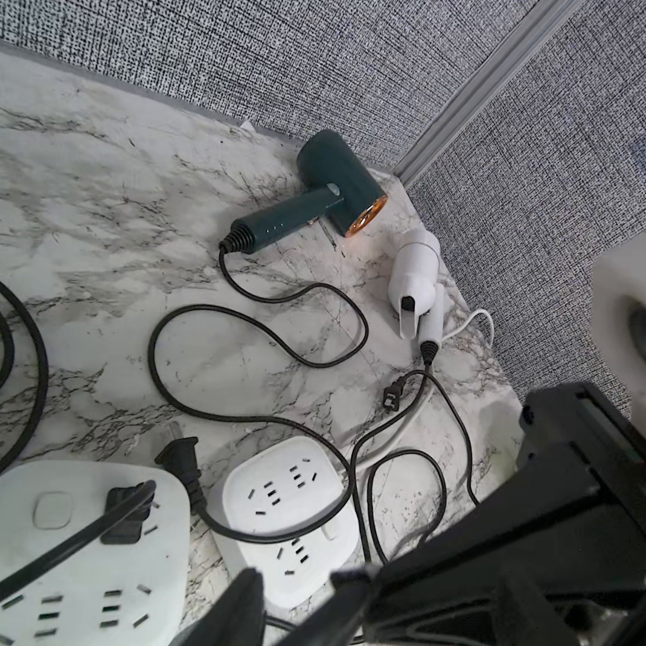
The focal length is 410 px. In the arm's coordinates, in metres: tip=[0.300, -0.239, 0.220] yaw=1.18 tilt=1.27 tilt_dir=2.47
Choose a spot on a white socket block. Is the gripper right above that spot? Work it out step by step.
White socket block: at (89, 624)
Going straight down, the gripper lands at: (359, 589)
Gap right in the image ~ -0.023 m
Gap up in the image ~ 0.010 m, ignoring height (the point only appears below the landing spot because of the viewpoint)
Image right, in the arm's axes = (cos(yaw), sin(yaw)) = (cos(1.18), sin(1.18)) = (0.381, 0.925)
Image up, in the arm's axes = (-sin(yaw), cos(yaw)) = (-0.925, 0.381)
Move = gap right * image right + gap up * image up = -0.023 * (0.381, 0.925) + 0.010 * (-0.925, 0.381) = (-0.018, -0.017) m
Goal = tip + move = (0.300, -0.239) + (-0.018, -0.017) = (0.282, -0.256) m
Length of the move = sqrt((-0.018)**2 + (-0.017)**2) = 0.025 m
Lined up (within 0.02 m)? 0.025 >= 0.02, so no
